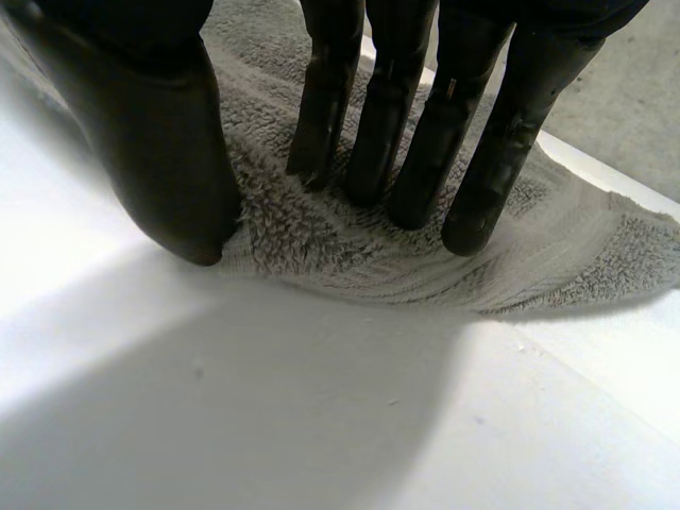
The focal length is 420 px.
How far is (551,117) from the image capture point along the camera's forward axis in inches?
23.48

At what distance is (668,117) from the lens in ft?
1.725

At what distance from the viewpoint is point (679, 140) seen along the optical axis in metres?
0.527

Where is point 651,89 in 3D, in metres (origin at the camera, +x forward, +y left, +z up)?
(0.527, -0.401, 0.206)

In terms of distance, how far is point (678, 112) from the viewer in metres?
0.520

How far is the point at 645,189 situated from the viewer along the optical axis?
54.5cm

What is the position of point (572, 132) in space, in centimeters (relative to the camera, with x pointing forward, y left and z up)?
(58.9, -33.5, 16.9)

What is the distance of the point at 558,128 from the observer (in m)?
0.597

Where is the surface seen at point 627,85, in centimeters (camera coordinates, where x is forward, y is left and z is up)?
(53.9, -37.9, 21.6)

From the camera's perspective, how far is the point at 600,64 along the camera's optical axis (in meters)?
0.548

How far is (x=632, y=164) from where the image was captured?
1.841ft

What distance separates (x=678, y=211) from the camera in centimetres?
51.2
